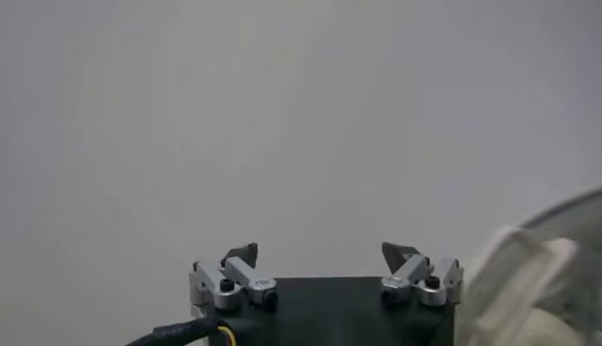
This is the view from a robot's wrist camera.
Q: Guess how far the surface at (50,200) is from the lens.
A: 590 mm.
Q: does the camera sit more than 1000 mm from the surface at (190,108)
A: No.
Q: At what distance from the camera does the surface at (441,118) appear?
A: 587 mm.
Q: How far are the surface at (50,200) and the surface at (190,108) from each other?
A: 323 mm.
Q: Tell me the distance from the viewpoint to the surface at (565,111).
A: 581 mm.
Q: How much distance separates the camera from the surface at (192,140)?
A: 596 mm.
Q: Give me the direct distance from the surface at (102,180) to the surface at (565,111).
A: 898 mm.
